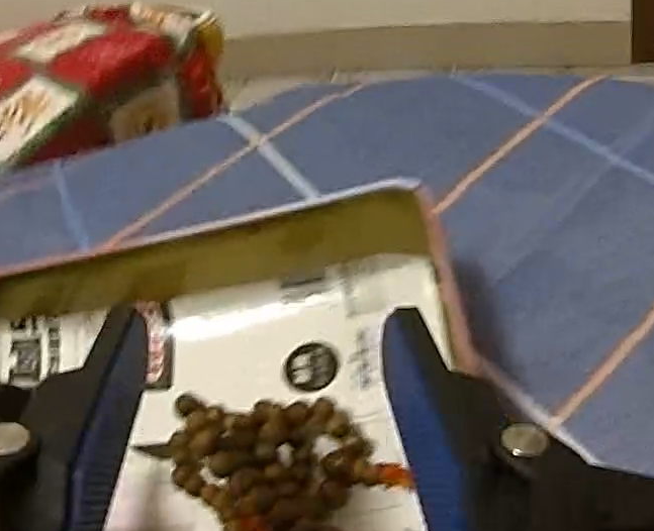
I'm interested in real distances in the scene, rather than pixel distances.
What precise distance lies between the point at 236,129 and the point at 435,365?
21.9 cm

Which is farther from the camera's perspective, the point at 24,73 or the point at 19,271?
the point at 24,73

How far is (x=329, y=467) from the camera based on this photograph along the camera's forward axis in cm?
16.2

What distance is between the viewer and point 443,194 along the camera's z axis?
235mm

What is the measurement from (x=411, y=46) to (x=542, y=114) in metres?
1.217

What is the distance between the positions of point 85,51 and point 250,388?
1.270ft

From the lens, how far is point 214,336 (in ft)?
0.712

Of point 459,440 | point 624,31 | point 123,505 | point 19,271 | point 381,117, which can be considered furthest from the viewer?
point 624,31

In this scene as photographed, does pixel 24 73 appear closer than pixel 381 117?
No

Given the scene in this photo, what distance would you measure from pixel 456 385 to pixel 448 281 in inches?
2.38

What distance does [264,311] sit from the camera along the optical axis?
0.714 feet

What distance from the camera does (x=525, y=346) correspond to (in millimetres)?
186

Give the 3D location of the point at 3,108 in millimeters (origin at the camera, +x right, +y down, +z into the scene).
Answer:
(-248, -116, 418)

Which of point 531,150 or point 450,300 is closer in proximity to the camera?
point 450,300

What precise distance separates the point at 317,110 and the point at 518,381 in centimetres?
16.5

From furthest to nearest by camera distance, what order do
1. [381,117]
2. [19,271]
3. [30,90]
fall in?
[30,90], [381,117], [19,271]

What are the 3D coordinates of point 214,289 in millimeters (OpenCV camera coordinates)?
(-40, 9, 219)

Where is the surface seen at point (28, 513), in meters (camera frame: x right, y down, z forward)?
(-0.036, 0.033, 0.068)

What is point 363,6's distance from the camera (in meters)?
1.326

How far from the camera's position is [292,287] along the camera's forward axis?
0.217 metres

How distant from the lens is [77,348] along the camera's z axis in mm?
226

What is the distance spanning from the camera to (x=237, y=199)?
26.1 centimetres

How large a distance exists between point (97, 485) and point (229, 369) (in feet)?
0.417
